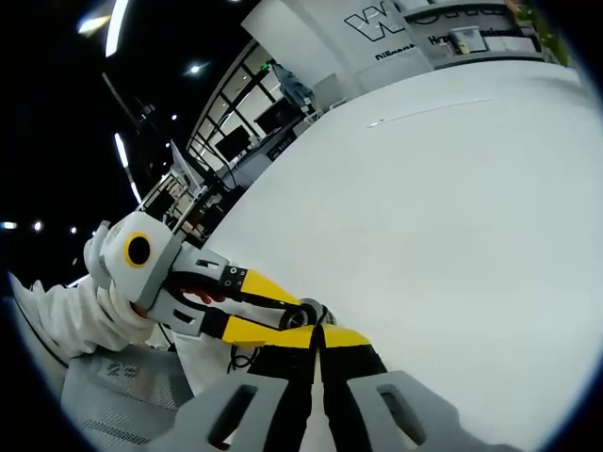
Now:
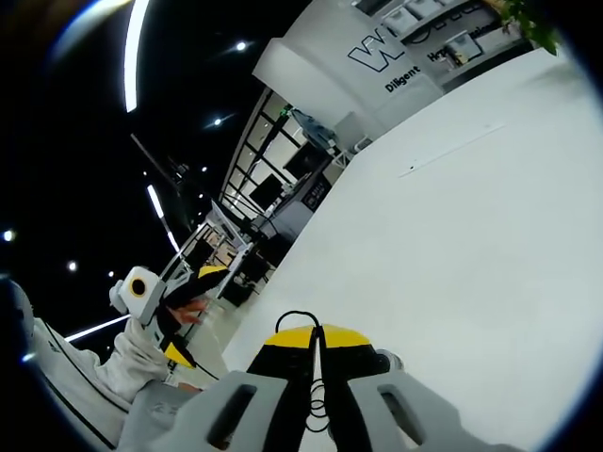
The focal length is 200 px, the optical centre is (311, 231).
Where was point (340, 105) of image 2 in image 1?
[324, 66]
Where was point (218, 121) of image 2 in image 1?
[195, 69]
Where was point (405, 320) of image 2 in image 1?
[351, 266]
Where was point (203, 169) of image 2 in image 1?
[174, 116]
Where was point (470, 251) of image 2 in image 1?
[439, 197]
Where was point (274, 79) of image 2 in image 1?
[263, 32]
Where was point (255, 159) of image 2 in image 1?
[228, 111]
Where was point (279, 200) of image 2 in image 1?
[244, 152]
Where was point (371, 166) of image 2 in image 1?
[341, 119]
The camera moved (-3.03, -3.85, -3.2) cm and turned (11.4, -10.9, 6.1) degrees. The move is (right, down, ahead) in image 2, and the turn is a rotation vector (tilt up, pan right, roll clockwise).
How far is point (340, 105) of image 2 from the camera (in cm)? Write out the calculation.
Match in image 1: (324, 66)
Lens distortion: too large to triangulate
Estimated depth ≈ 209.3 cm
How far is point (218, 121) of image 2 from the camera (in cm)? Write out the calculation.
Match in image 1: (195, 69)
Lens distortion: too large to triangulate
Estimated depth ≈ 304.5 cm
